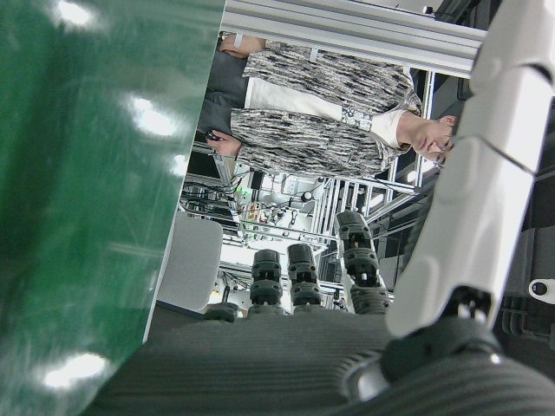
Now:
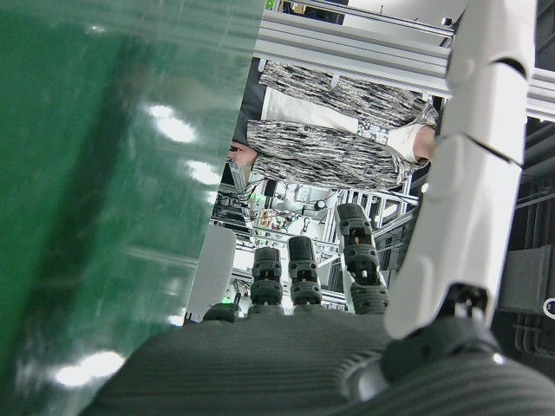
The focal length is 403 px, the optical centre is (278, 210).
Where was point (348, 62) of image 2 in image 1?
[327, 35]
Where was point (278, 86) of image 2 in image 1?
[261, 74]
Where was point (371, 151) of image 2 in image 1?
[355, 138]
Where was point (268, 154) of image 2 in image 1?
[252, 144]
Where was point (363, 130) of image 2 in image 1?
[347, 117]
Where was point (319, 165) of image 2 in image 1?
[304, 154]
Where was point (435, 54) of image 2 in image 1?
[416, 25]
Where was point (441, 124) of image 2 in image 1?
moved
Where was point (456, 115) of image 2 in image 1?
moved
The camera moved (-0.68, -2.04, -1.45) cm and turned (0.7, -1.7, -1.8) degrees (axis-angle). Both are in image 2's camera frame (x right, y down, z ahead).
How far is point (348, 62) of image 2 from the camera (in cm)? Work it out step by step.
Same point in image 1: (327, 35)
Lens distortion: small
Without the rotation = (327, 35) rotated by (-0.7, 1.7, 1.8) degrees = (344, 42)
Parallax in y = 42 - 62 = -20 px
Pixels from centre = 42 - 210 = -168 px
Depth = (focal length * move down - pixels from centre * move ahead) / parallax = (403 * (-2.04) - (-168) * (-1.45)) / (-20) = (-822.12 - 243.6) / (-20) = -1065.72 / (-20) = 53.3 cm
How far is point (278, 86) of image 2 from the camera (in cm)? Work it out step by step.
Same point in image 1: (261, 74)
Lens distortion: small
Without the rotation = (261, 74) rotated by (-0.7, 1.7, 1.8) degrees = (277, 79)
Parallax in y = 79 - 86 = -7 px, too small to triangulate
Depth by eye ~ 142.2 cm
